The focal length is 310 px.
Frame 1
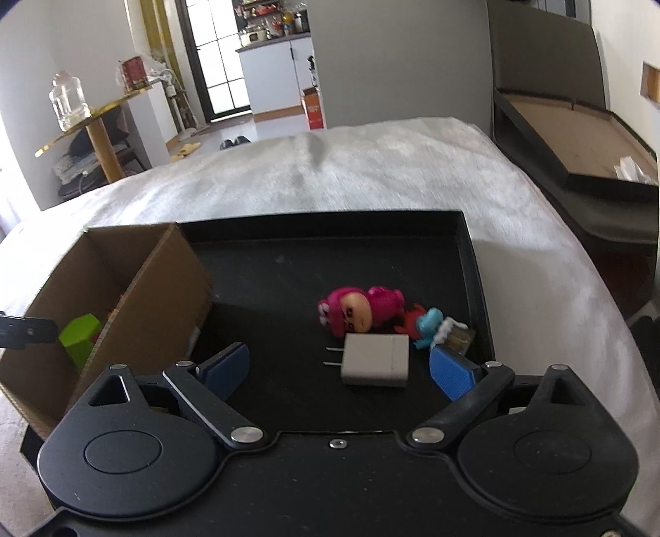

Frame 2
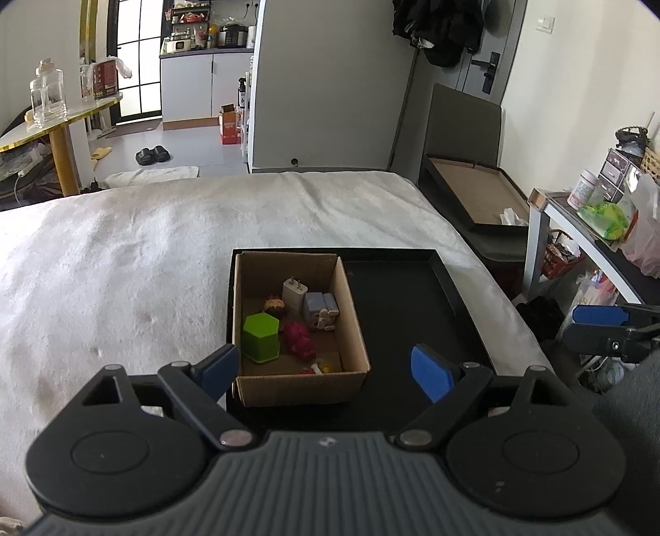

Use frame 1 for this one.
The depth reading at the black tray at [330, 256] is 30.1 centimetres.
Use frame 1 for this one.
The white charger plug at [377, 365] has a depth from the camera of 19.2 centimetres.
